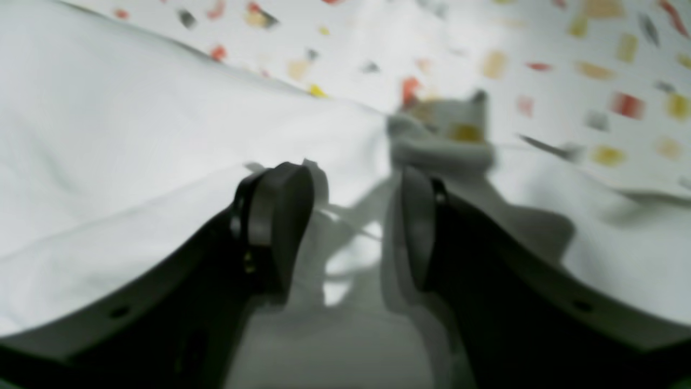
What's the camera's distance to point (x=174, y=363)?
The distance between the lens and point (x=174, y=363) is 2.5 inches.
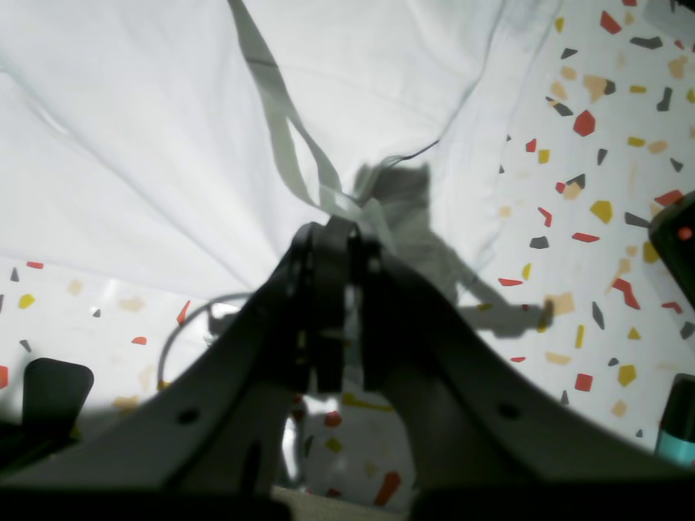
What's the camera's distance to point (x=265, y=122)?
The distance between the lens and point (x=265, y=122) is 7.9 inches.
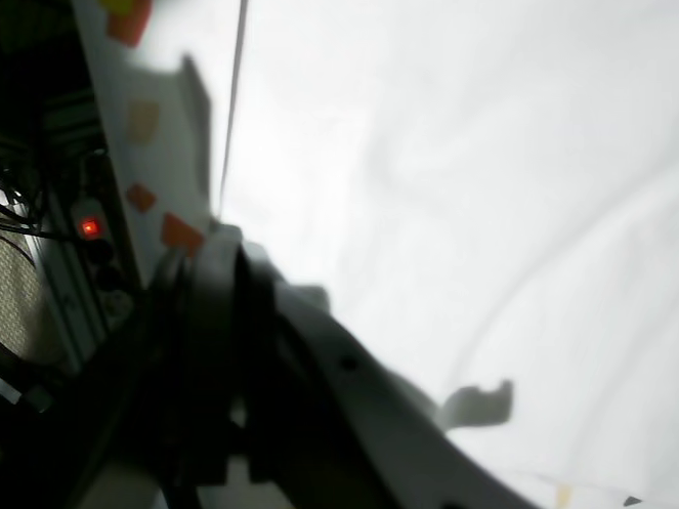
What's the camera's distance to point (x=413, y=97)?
The distance between the lens and point (x=413, y=97) is 5.3 inches.
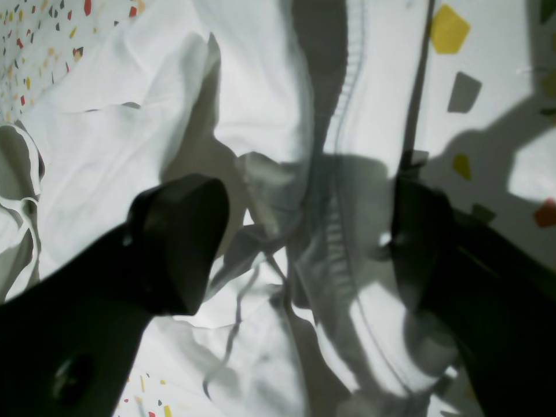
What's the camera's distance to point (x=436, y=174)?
The distance between the lens and point (x=436, y=174) is 3.9 inches.
